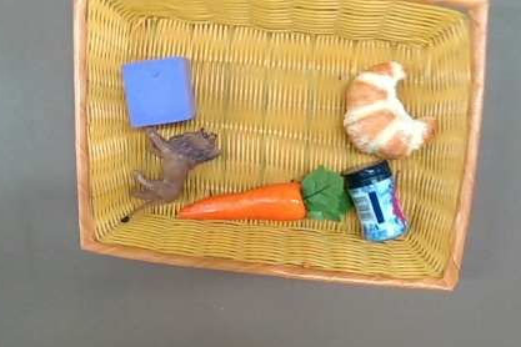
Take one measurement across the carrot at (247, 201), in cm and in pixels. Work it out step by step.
Real size ~ 11.7 cm
Edges: (198, 201), (302, 201)
Size in the image = 302 - 198 = 104 px
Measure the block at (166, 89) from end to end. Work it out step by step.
Real size ~ 6.5 cm
Edges: (126, 96), (192, 86)
Size in the image = sqrt((192 - 126)**2 + (96 - 86)**2) = 67 px
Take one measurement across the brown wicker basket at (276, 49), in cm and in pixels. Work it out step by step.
Real size ~ 39.0 cm
Edges: (77, 114), (478, 142)
Size in the image = sqrt((478 - 77)**2 + (142 - 114)**2) = 402 px
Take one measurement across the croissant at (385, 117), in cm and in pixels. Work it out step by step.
Real size ~ 9.3 cm
Edges: (359, 75), (408, 153)
Size in the image = sqrt((408 - 359)**2 + (153 - 75)**2) = 92 px
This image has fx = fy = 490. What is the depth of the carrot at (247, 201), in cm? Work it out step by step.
Distance from the camera = focal length * real size / size in the image = 490 * 11.7 / 104 = 55.1 cm
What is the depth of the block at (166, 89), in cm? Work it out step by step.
Distance from the camera = focal length * real size / size in the image = 490 * 6.5 / 67 = 47.5 cm
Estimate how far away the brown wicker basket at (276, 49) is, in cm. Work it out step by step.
Distance from the camera = focal length * real size / size in the image = 490 * 39.0 / 402 = 47.5 cm
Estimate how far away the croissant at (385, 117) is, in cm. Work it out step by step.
Distance from the camera = focal length * real size / size in the image = 490 * 9.3 / 92 = 49.5 cm
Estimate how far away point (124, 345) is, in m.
0.59
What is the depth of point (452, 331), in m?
0.56
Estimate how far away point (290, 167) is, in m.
0.54
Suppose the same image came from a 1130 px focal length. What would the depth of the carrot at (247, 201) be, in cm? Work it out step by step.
Distance from the camera = focal length * real size / size in the image = 1130 * 11.7 / 104 = 127.1 cm
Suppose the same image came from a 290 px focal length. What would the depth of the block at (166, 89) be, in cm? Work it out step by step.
Distance from the camera = focal length * real size / size in the image = 290 * 6.5 / 67 = 28.1 cm
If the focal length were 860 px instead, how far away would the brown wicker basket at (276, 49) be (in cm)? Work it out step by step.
Distance from the camera = focal length * real size / size in the image = 860 * 39.0 / 402 = 83.4 cm
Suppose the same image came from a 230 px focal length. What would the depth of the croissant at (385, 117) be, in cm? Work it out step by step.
Distance from the camera = focal length * real size / size in the image = 230 * 9.3 / 92 = 23.2 cm
